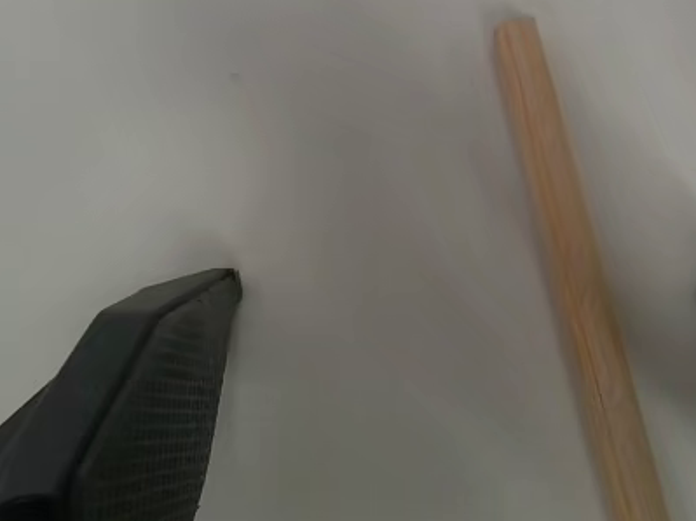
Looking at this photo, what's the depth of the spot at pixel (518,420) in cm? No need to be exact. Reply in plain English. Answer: I'd estimate 10 cm.
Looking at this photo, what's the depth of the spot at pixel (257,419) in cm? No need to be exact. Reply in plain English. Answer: I'd estimate 10 cm.
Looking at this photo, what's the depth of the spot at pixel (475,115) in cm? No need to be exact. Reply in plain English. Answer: I'd estimate 10 cm.
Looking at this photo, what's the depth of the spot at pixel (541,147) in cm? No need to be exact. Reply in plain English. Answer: I'd estimate 10 cm.
